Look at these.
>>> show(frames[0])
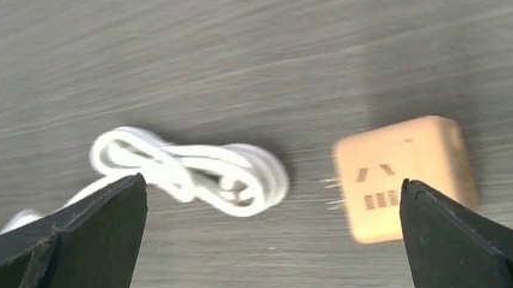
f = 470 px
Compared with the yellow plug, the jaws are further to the left in the image.
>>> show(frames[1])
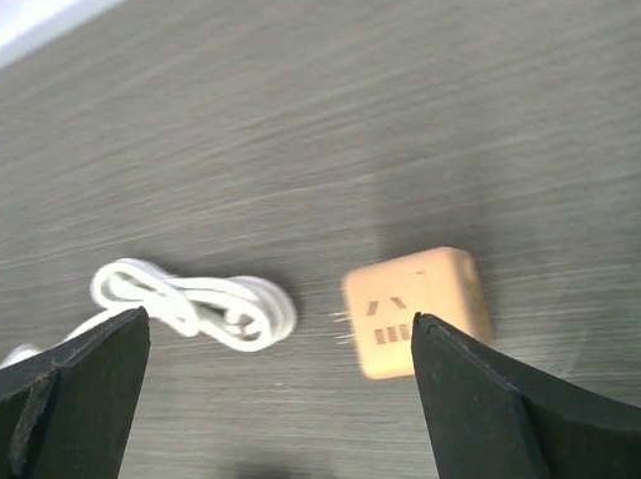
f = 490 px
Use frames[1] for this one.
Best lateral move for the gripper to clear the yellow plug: left.
